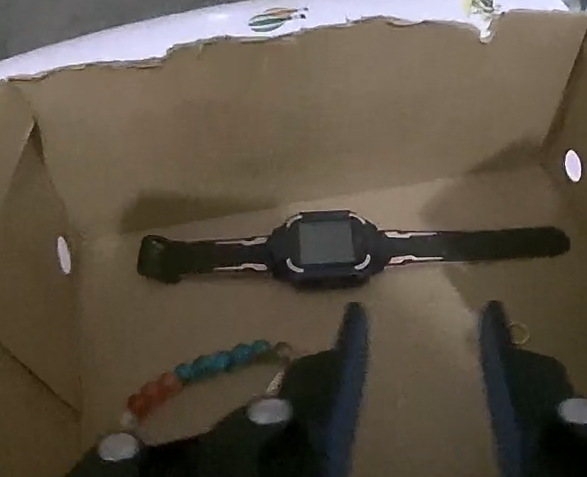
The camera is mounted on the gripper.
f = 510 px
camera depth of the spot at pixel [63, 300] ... 0.234 meters
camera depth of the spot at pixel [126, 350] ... 0.242 meters
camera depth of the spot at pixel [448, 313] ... 0.245 meters
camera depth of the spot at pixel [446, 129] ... 0.265 meters
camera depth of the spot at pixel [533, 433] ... 0.071 meters
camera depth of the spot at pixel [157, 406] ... 0.222 meters
